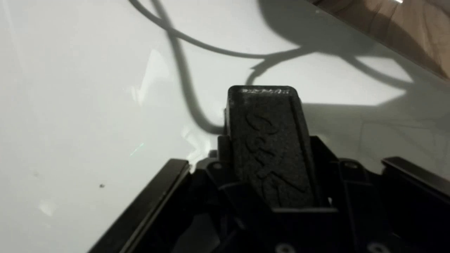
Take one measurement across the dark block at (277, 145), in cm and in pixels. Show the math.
Real size ≈ 4.6 cm
Edge pixels: (231, 155), (309, 139)
Apparent size = sqrt((309 - 231)^2 + (155 - 139)^2) = 80 px
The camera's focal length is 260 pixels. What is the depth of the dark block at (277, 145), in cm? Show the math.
Depth = focal length * real size / apparent size = 260 * 4.6 / 80 = 14.9 cm
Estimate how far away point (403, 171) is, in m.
0.117
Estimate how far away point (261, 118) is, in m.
0.156
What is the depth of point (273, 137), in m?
0.148
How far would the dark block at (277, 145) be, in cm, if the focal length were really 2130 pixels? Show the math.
Depth = focal length * real size / apparent size = 2130 * 4.6 / 80 = 122.5 cm
